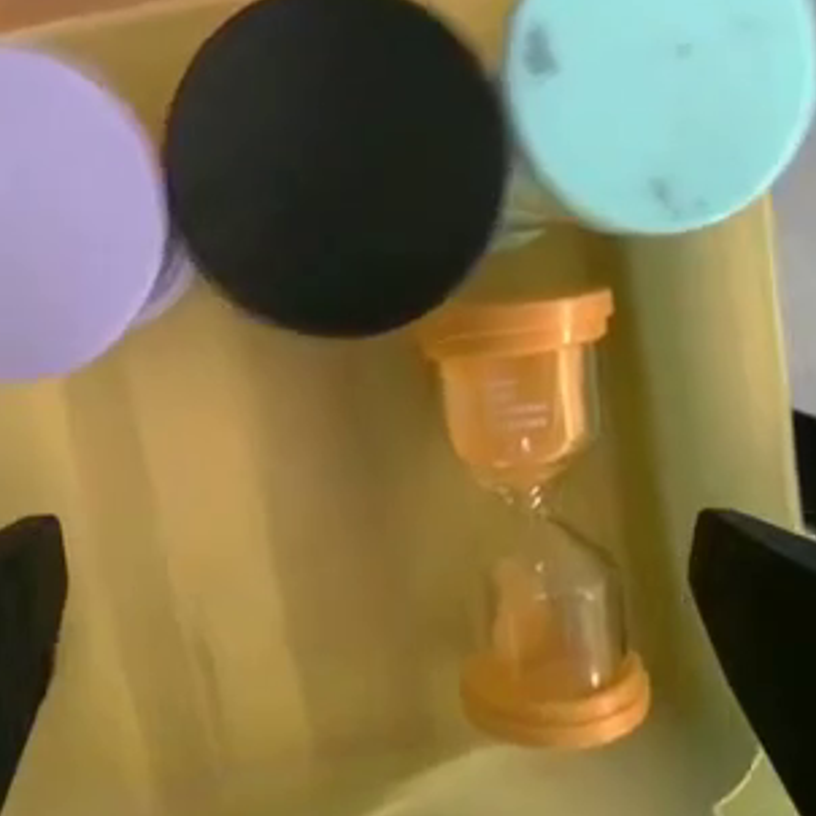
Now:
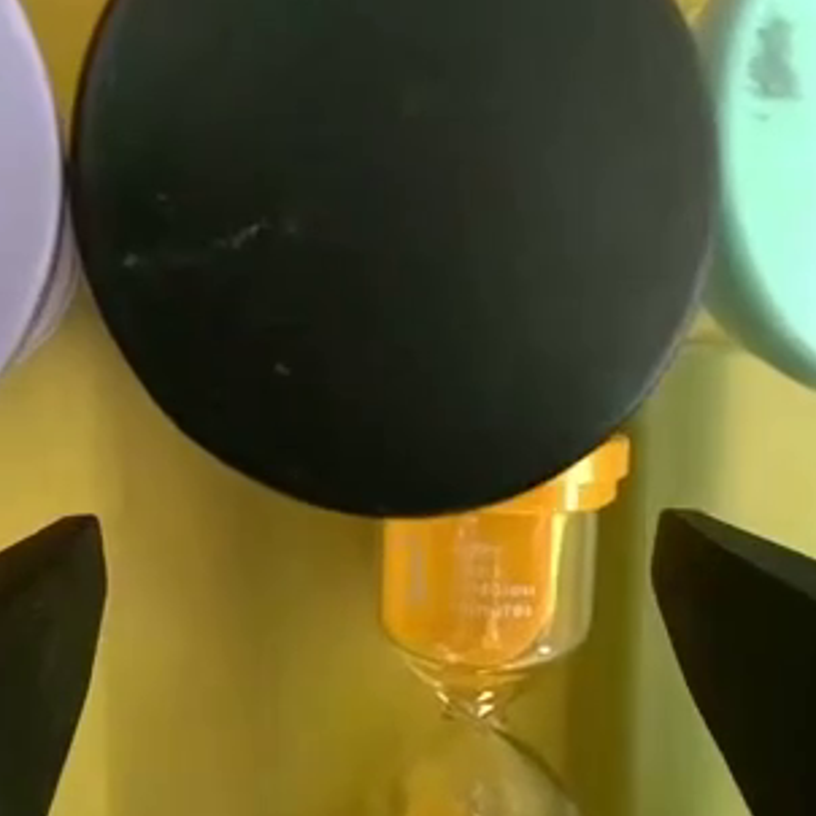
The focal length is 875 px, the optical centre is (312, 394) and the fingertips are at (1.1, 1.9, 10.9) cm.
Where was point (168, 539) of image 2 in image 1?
[295, 418]
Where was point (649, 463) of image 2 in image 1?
[638, 302]
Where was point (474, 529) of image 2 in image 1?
[495, 369]
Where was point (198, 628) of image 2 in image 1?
[326, 476]
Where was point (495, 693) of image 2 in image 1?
[541, 487]
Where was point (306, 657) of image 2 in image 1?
[407, 487]
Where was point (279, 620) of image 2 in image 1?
[382, 461]
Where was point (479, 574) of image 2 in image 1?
[503, 400]
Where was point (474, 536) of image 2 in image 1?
[496, 374]
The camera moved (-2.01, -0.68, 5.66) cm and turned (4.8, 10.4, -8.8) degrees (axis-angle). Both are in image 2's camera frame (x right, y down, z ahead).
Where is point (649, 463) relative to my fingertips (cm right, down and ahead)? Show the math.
In image 1: (638, 302)
Lens distortion: small
Corrected for the turn = (638, 302) rotated by (-4.8, -10.4, 8.8) degrees = (471, 415)
Disparity in x = 471 − 649 = -178 px
Pixels from centre = 471 − 312 = 159 px
Depth = (focal length × move right − pixels from centre × move ahead) ÷ disparity = (875 × (-2.01) − 159 × 5.66) ÷ (-178) = (-1758.75 − 899.94) ÷ (-178) = -2658.69 ÷ (-178) = 14.9 cm
Right of the camera = (x − centre x) × depth ÷ focal length = (649 − 312) × 14.9 ÷ 875 = 5.7 cm
Down from the camera = (y − centre y) × depth ÷ focal length = (463 − 394) × 14.9 ÷ 875 = 1.2 cm
From the fingertips = (right, down, depth) − fingertips = (5.7, 1.2, 14.9) − (1.1, 1.9, 10.9) = (4.6, -0.7, 4.0) cm
Would the fingertips close on that exact spot? no
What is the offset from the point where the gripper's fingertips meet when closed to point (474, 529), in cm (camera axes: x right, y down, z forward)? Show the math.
In image 1: (495, 369)
Lens distortion: small
Corrected for the turn = (495, 369) rotated by (-4.8, -10.4, 8.8) degrees = (330, 458)
Disparity in x = 330 − 474 = -144 px
Pixels from centre = 330 − 312 = 18 px
Depth = (focal length × move right − pixels from centre × move ahead) ÷ disparity = (875 × (-2.01) − 18 × 5.66) ÷ (-144) = (-1758.75 − 101.88) ÷ (-144) = -1860.63 ÷ (-144) = 12.9 cm
Right of the camera = (x − centre x) × depth ÷ focal length = (474 − 312) × 12.9 ÷ 875 = 2.4 cm
Down from the camera = (y − centre y) × depth ÷ focal length = (529 − 394) × 12.9 ÷ 875 = 2.0 cm
From the fingertips = (right, down, depth) − fingertips = (2.4, 2.0, 12.9) − (1.1, 1.9, 10.9) = (1.3, 0.1, 2.0) cm
Would the fingertips close on that exact spot? no
